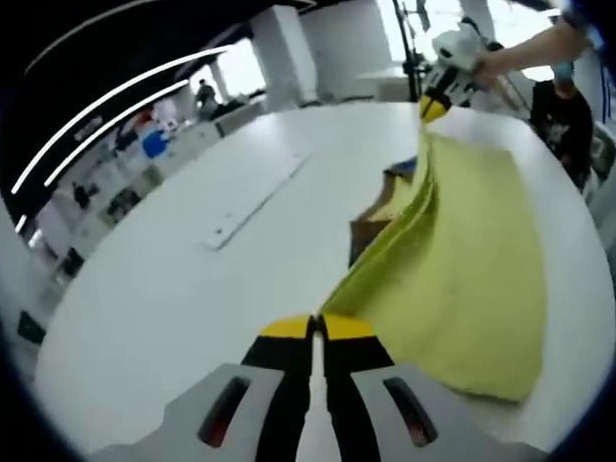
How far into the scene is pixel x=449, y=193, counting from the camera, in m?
0.226
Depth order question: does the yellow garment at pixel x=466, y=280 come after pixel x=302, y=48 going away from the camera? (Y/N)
N
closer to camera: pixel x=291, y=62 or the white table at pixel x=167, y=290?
white table at pixel x=167, y=290
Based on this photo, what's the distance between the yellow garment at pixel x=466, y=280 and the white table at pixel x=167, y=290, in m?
0.355
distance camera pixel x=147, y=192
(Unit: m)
3.253
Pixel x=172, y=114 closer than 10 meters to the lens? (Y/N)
Y
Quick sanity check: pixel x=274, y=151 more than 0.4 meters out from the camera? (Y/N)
Y
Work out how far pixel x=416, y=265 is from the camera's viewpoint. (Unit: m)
0.170
